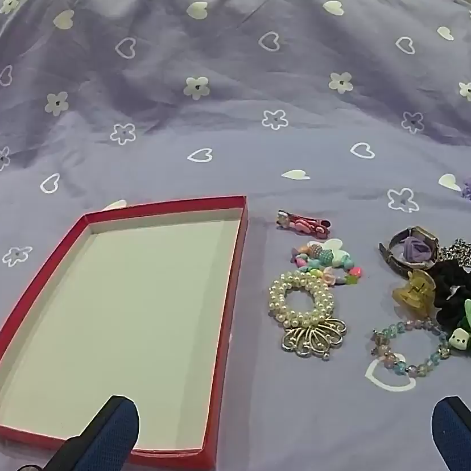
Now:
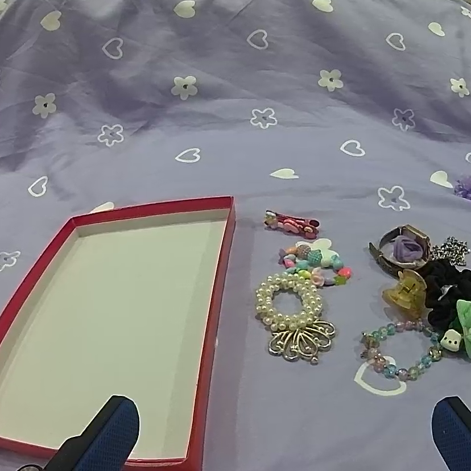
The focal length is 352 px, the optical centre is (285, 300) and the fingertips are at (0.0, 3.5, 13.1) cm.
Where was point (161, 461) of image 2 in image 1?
[177, 452]
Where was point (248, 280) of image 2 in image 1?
[261, 277]
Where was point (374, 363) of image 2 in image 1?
[385, 360]
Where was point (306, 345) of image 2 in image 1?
[318, 342]
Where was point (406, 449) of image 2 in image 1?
[415, 443]
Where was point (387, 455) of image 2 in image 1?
[397, 449]
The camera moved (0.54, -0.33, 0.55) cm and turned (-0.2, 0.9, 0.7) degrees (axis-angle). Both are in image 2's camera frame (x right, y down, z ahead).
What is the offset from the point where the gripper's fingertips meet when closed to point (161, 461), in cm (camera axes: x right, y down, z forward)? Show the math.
Same point in image 1: (177, 452)
Lens distortion: too large to triangulate
Depth by eye: about 16.3 cm
Right of the camera: about -6.5 cm
Down from the camera: about 8.5 cm
From the fingertips = (right, down, depth) - fingertips = (-6.5, 8.5, 16.3) - (0.0, 3.5, 13.1) = (-6.5, 5.0, 3.2) cm
Between the fingers? no
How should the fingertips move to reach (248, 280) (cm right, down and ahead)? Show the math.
Same point in image 1: (261, 277)
Lens distortion: small
With the camera's turn undone = (261, 277) rotated by (0.2, -0.9, -0.7) degrees = (255, 276)
Disparity in x = 255 - 248 = 7 px, too small to triangulate
Depth by eye: about 31.1 cm
Right of the camera = (x - centre x) * depth / focal length = (248 - 285) * 31.1 / 352 = -3.3 cm
Down from the camera = (y - centre y) * depth / focal length = (280 - 300) * 31.1 / 352 = -1.8 cm
From the fingertips = (right, down, depth) - fingertips = (-3.3, -1.8, 31.1) - (0.0, 3.5, 13.1) = (-3.3, -5.3, 18.0) cm
Between the fingers? no
